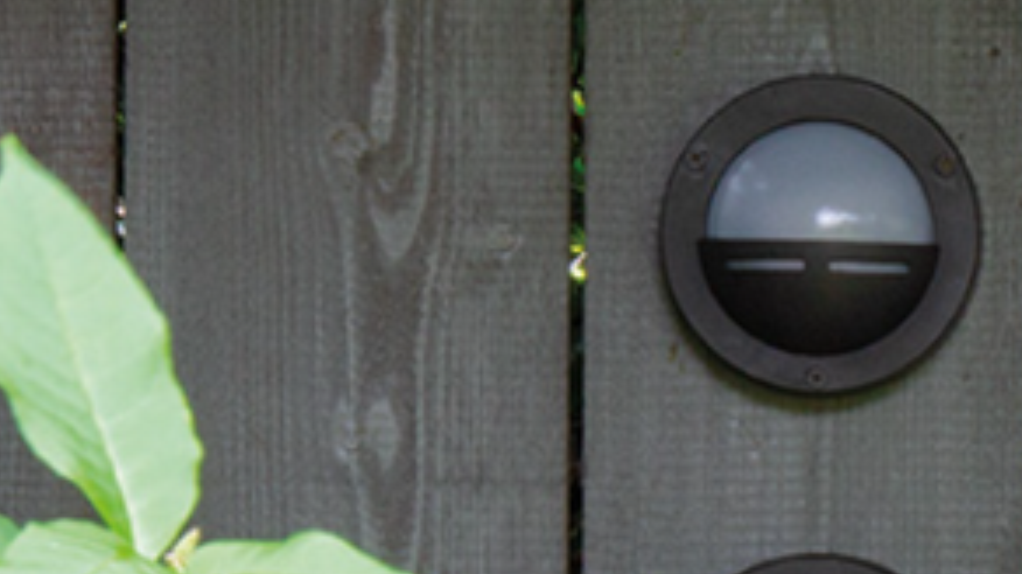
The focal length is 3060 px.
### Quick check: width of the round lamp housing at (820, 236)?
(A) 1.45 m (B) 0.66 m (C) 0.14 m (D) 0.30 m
(C)

